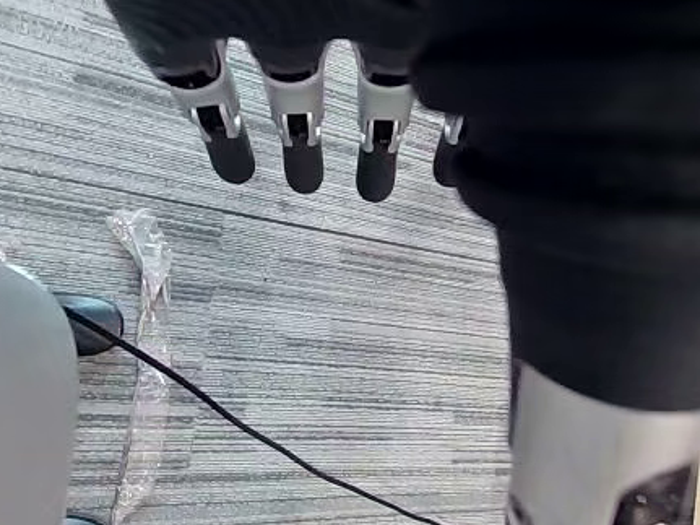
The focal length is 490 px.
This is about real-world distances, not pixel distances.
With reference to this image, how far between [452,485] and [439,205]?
1.414 feet

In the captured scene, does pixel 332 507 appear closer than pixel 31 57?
No

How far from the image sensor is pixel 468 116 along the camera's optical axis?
2.41 inches

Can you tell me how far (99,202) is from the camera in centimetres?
55.4

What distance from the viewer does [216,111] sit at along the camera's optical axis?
15.9 cm

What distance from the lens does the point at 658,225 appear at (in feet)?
0.15

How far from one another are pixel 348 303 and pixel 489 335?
0.858 ft

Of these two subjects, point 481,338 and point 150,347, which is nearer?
point 150,347

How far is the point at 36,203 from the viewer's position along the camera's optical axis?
52.7cm

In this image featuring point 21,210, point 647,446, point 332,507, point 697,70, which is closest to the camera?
point 697,70

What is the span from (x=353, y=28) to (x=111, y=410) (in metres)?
0.58

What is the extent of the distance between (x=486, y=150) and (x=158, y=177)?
57.7 centimetres

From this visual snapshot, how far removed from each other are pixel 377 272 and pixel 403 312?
0.244 feet

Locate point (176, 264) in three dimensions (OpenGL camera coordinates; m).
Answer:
(-0.208, -0.002, -0.580)

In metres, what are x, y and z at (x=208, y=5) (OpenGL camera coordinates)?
(-0.022, 0.040, -0.077)

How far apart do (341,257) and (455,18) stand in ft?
2.04

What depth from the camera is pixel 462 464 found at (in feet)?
2.52

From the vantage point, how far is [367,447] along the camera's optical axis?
69.1 centimetres

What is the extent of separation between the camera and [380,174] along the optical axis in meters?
0.23

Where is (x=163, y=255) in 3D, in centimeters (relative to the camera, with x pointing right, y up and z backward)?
(-22.2, 0.8, -57.6)

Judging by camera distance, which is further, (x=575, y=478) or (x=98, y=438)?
(x=98, y=438)

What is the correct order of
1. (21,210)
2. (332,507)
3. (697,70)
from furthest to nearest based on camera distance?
1. (332,507)
2. (21,210)
3. (697,70)

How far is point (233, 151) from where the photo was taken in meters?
0.20
